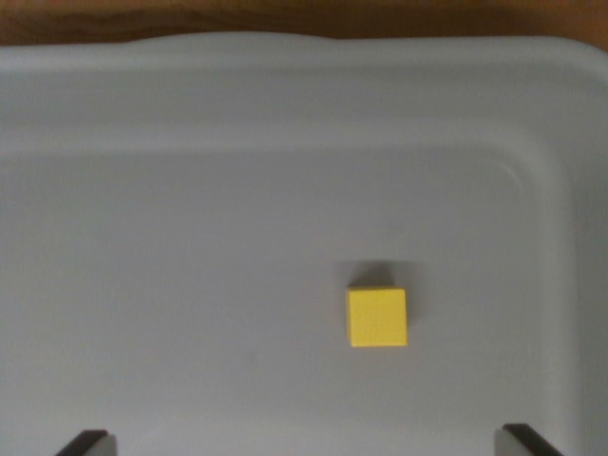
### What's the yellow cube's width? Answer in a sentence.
The estimated width of the yellow cube is 4.6 centimetres.

